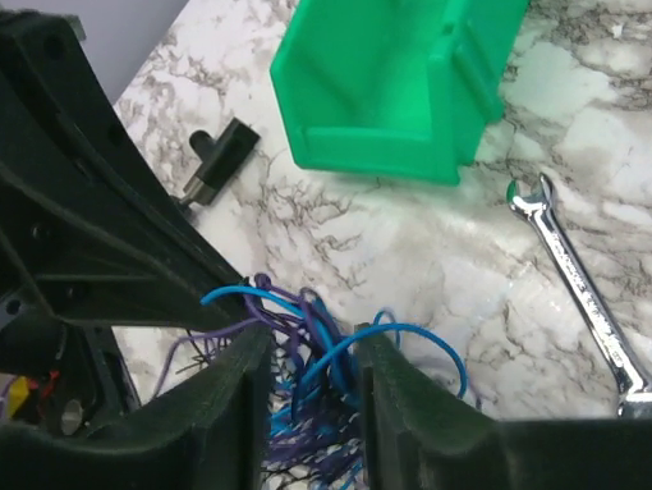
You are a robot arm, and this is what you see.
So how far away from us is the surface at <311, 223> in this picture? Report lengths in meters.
0.357 m
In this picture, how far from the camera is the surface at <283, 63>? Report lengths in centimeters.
30.8 cm
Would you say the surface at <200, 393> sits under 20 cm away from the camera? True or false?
True
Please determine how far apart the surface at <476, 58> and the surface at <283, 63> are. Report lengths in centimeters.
11.5 cm
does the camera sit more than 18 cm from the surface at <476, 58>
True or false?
True
